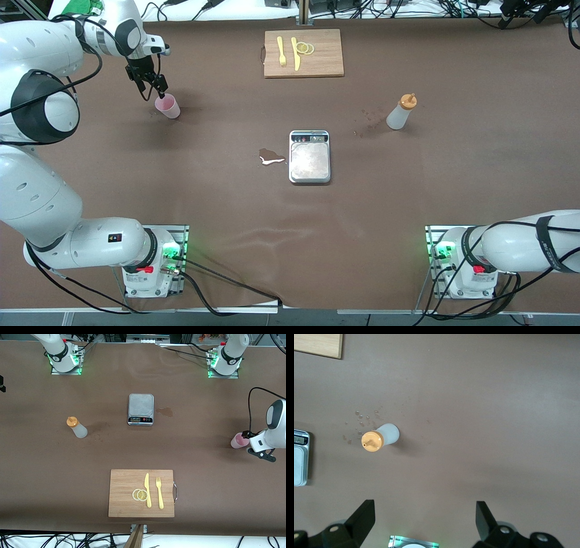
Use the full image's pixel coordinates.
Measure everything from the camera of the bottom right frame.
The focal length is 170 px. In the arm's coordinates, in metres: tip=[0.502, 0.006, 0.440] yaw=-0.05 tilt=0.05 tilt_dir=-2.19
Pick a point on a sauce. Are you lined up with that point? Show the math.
Sauce: at (381, 438)
Spot straight below the gripper: (437, 439)
Gap right in the image ≈ -0.140 m
Gap up in the image ≈ 0.026 m
Image right, in the arm's axes = (cos(yaw), sin(yaw)) = (cos(-0.05), sin(-0.05)) = (0.999, -0.050)
Image up, in the arm's axes = (-sin(yaw), cos(yaw)) = (0.050, 0.999)
Move = gap right · image right + gap up · image up = -0.140 · (0.999, -0.050) + 0.026 · (0.050, 0.999) = (-0.139, 0.033) m
Target = tip + move = (0.502, 0.006) + (-0.139, 0.033) = (0.363, 0.039) m
Length of the move = √((-0.139)² + 0.033²) = 0.143 m
Lined up (within 0.02 m)? 0.143 ≥ 0.02, so no
